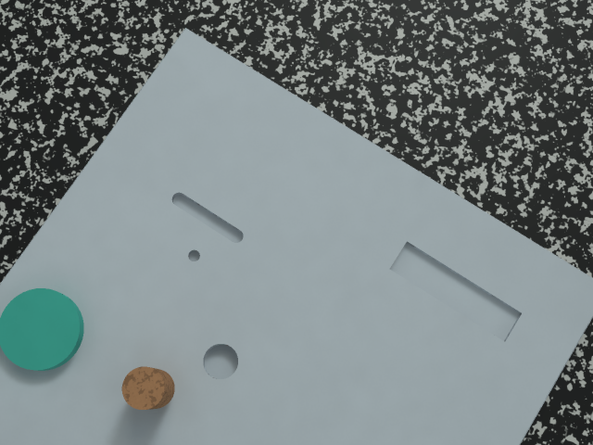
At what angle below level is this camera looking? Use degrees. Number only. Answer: 78
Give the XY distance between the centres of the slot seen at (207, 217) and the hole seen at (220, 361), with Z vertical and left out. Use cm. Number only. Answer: 6
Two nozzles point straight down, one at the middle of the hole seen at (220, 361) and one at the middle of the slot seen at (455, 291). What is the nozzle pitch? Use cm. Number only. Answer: 10
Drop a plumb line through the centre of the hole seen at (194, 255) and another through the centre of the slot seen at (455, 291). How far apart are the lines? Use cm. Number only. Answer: 11
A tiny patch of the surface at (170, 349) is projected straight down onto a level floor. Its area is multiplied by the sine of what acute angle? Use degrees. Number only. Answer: 90
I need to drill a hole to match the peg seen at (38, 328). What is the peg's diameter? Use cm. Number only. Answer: 3
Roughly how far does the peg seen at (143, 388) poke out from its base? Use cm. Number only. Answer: 3
